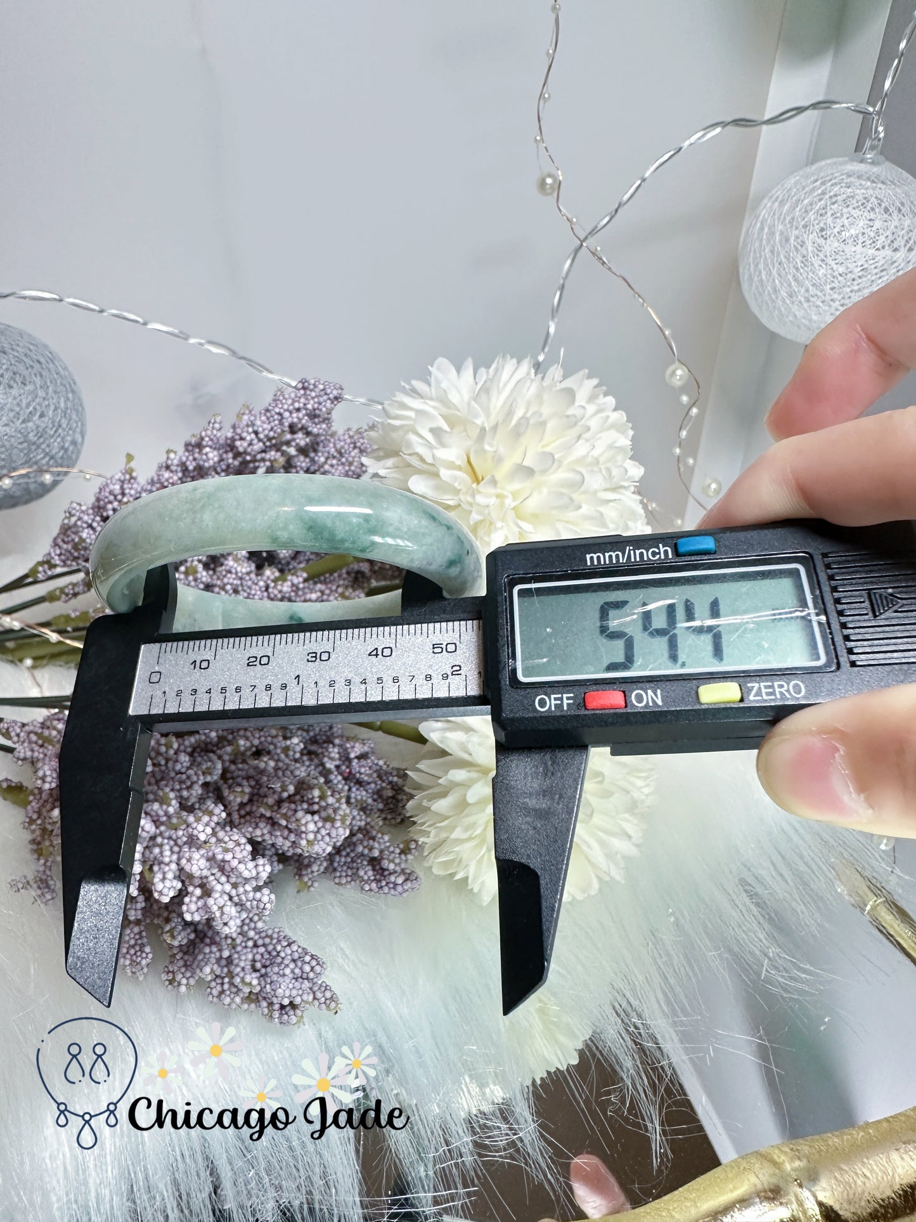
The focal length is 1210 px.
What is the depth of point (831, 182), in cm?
31.2
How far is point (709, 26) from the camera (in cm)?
34.6
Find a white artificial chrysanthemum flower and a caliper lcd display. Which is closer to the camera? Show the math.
White artificial chrysanthemum flower: at (512, 452), depth ≈ 23.8 cm
Caliper lcd display: at (667, 624), depth ≈ 20.0 cm
Compare the depths: 20.0 < 23.8
Closer to the camera: caliper lcd display
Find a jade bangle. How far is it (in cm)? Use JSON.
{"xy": [280, 529], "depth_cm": 19.1}
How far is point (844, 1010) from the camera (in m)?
0.232
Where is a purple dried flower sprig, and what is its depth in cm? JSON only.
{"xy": [241, 456], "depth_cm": 26.1}
